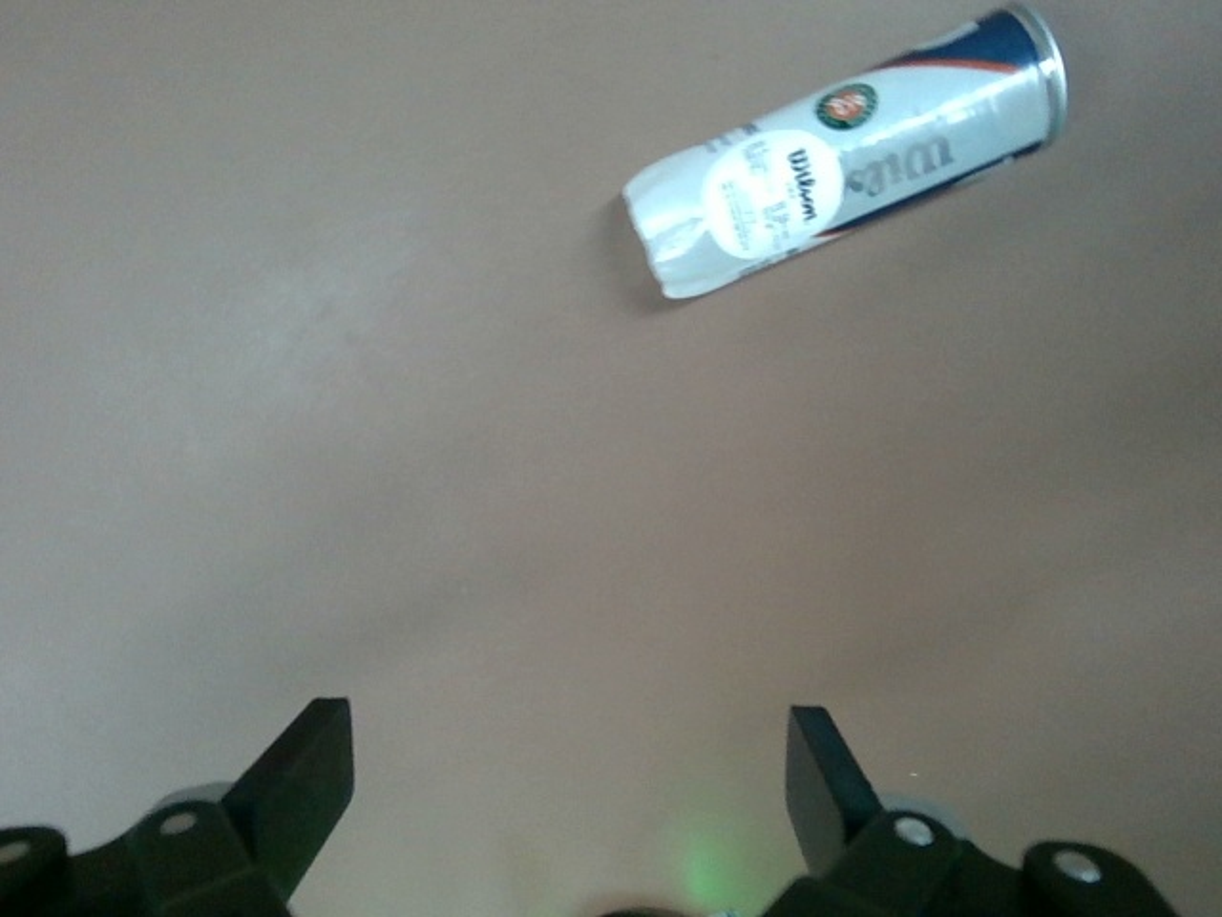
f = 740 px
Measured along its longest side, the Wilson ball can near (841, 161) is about 216 millimetres.
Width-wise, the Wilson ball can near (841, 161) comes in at 67 millimetres.
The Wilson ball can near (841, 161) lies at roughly 365 millimetres from the camera.
